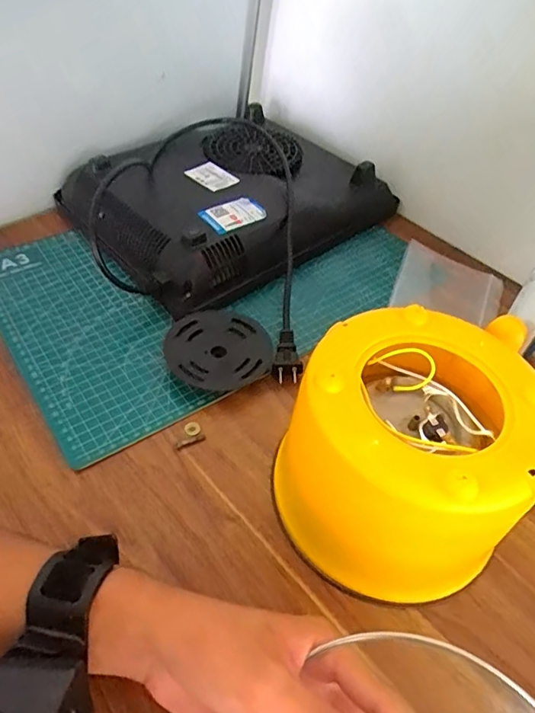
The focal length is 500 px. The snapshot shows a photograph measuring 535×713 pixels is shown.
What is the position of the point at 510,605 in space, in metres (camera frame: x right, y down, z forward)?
(0.164, 0.168, 0.339)

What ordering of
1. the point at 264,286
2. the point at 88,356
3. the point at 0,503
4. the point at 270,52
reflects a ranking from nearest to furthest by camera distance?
the point at 0,503, the point at 88,356, the point at 264,286, the point at 270,52

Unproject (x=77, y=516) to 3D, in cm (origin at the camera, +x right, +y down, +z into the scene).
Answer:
(-13.7, 11.5, 36.0)

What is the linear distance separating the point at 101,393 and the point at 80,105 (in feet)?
1.177

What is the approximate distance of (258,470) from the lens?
0.398m

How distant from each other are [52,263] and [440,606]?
49.6cm

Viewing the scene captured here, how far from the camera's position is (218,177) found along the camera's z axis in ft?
1.917

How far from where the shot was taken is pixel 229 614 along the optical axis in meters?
0.251

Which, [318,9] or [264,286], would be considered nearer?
[264,286]

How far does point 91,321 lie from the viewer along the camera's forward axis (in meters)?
0.493

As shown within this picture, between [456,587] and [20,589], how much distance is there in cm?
27.0

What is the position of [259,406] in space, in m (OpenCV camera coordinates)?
(-0.007, 0.043, 0.431)

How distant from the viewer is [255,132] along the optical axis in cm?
64.0

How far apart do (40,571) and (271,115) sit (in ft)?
2.161

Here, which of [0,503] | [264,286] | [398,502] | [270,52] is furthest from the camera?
[270,52]

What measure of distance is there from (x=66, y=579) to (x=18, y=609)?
1.12 inches

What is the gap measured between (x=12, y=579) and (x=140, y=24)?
556 mm

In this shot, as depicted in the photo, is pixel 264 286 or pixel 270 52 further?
pixel 270 52

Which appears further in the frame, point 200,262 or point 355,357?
point 200,262

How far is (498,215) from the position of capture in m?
0.850

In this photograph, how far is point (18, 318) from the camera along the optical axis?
1.619 ft

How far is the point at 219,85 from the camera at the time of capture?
2.657 ft

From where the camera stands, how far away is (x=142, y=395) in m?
0.428
